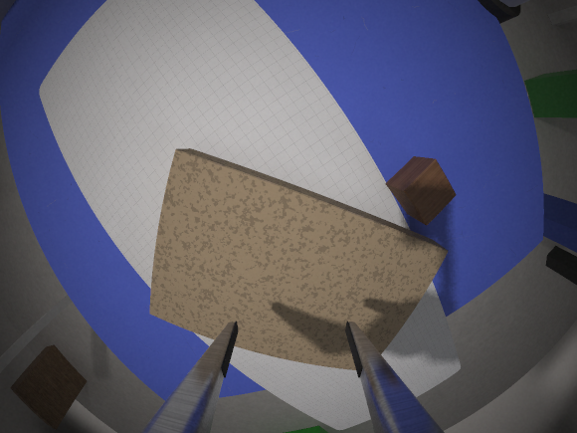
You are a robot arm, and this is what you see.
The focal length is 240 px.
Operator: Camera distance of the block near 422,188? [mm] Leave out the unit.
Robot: 150
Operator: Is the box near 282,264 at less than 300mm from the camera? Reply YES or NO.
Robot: YES
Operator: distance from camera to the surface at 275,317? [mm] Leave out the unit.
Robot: 184
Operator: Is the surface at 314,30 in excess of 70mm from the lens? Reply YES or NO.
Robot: YES
